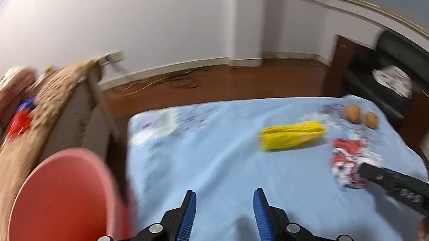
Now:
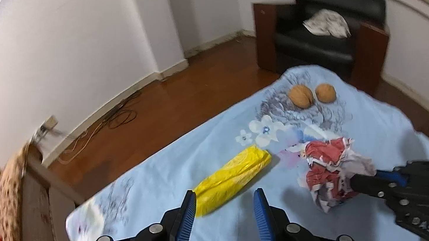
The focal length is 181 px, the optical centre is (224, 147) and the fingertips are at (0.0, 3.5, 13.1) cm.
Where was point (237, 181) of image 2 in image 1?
[301, 135]
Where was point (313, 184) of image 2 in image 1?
[335, 163]
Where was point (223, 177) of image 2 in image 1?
[291, 128]
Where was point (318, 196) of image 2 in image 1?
[336, 174]
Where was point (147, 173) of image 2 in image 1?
[231, 108]
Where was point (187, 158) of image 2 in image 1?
[264, 112]
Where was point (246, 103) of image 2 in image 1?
[314, 100]
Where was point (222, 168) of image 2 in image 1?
[289, 125]
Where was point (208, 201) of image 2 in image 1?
[277, 138]
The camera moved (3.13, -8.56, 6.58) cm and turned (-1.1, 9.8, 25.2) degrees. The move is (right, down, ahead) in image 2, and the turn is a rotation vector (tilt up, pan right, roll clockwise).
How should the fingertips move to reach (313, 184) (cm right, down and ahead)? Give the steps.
Same point in image 1: (335, 163)
Lens distortion: too large to triangulate
Depth by eye ≈ 15.6 cm
Right of the camera ≈ 8.5 cm
Down from the camera ≈ 3.5 cm
From the fingertips = (right, down, depth) - fingertips = (8.5, 3.5, 15.6) - (0.0, 3.5, 13.1) = (8.5, 0.0, 2.5) cm
Is that point where the fingertips would close? no
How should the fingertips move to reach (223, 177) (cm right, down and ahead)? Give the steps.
Same point in image 1: (291, 128)
Lens distortion: small
Corrected for the turn = (291, 128) rotated by (1.1, -9.8, -25.2) degrees = (244, 106)
Parallax in y = 106 - 177 = -71 px
Pixels from centre = 106 - 147 = -41 px
Depth = (focal length · move down - pixels from centre · move ahead) / parallax = (181 · (-8.56) - (-41) · 6.58) / (-71) = (-1549.36 - (-269.78)) / (-71) = -1279.58 / (-71) = 18.0 cm
Right of the camera = (x - centre x) · depth / focal length = (223 - 224) · 18.0 / 181 = -0.1 cm
Down from the camera = (y - centre y) · depth / focal length = (177 - 147) · 18.0 / 181 = 3.0 cm
From the fingertips = (right, down, depth) - fingertips = (-0.1, 3.0, 18.0) - (0.0, 3.5, 13.1) = (-0.1, -0.5, 4.9) cm
Is that point where the fingertips would close? no
